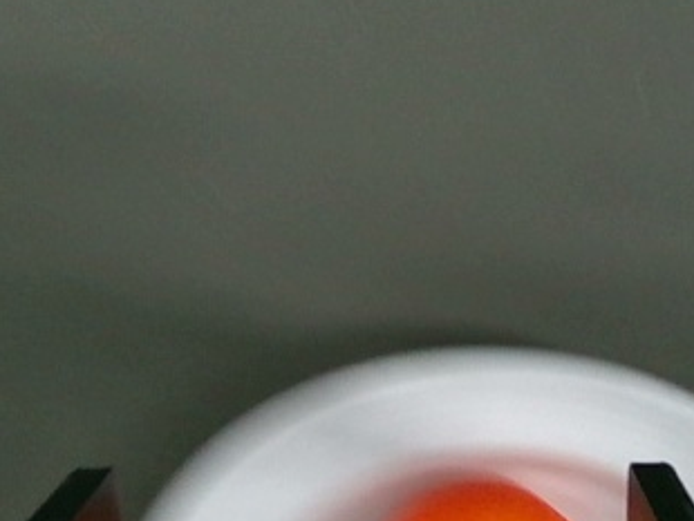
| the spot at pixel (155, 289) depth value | 26.7 centimetres |
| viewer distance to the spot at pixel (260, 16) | 23.7 centimetres |
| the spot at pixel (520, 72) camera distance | 23.2 centimetres |
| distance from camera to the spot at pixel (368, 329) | 26.2 centimetres |
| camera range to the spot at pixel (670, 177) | 23.6 centimetres |
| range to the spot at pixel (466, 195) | 24.5 centimetres |
